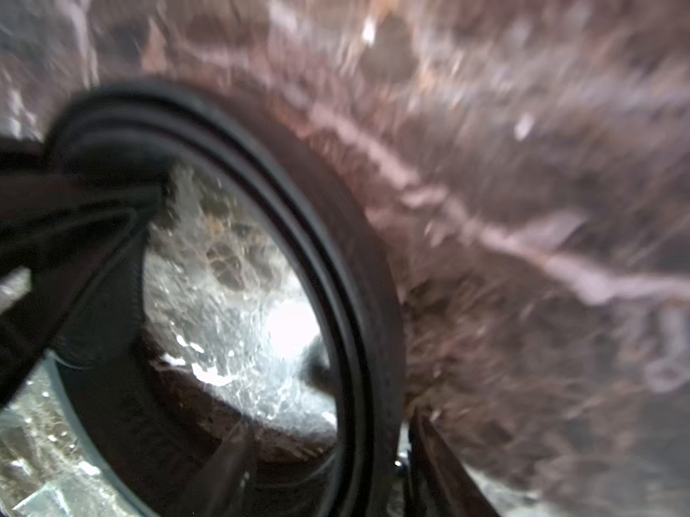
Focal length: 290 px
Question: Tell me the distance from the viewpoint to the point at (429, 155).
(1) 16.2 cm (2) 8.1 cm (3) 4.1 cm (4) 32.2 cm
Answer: 2

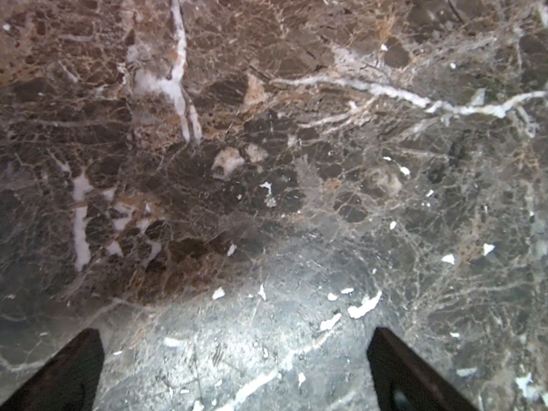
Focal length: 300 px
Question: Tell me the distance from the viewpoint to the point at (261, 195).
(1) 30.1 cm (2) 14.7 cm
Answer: 2

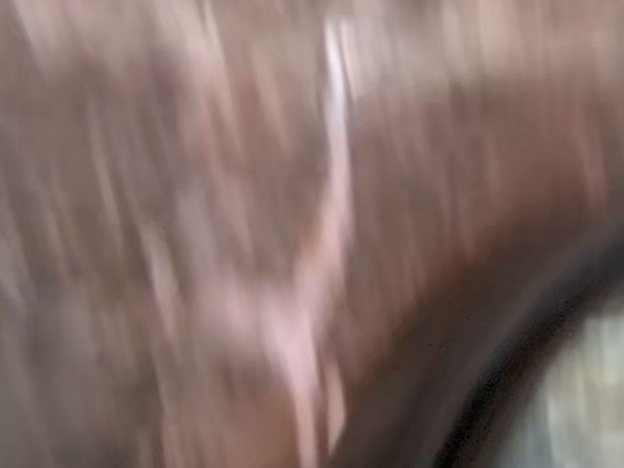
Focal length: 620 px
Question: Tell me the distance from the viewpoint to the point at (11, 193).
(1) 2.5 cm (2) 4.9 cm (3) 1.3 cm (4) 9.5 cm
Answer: 4

